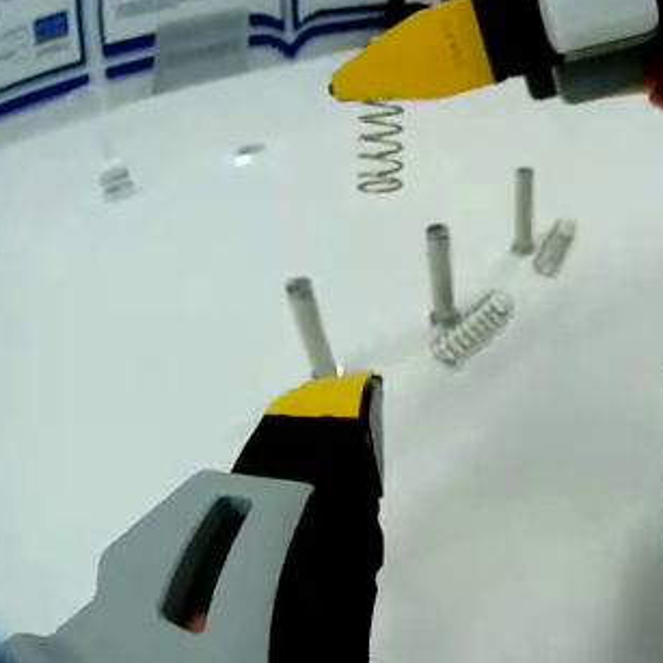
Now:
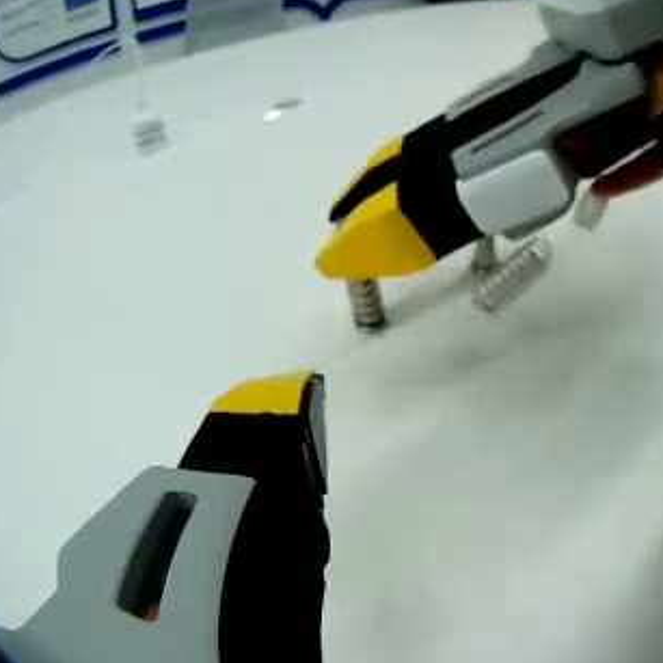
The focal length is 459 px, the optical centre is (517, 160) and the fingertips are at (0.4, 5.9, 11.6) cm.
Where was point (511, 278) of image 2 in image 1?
[472, 333]
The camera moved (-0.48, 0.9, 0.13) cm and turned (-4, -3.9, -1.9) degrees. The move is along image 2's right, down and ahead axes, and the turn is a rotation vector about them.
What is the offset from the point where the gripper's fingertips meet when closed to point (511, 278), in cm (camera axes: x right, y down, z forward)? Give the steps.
In image 1: (472, 333)
Lens distortion: too large to triangulate
Estimated depth ≈ 22.9 cm
Right of the camera ≈ -0.3 cm
Down from the camera ≈ 6.1 cm
Offset = (right, down, depth) − fingertips = (-0.3, 6.1, 22.9) − (0.4, 5.9, 11.6) = (-0.7, 0.2, 11.3) cm
Would closing now pinch that exact spot? no
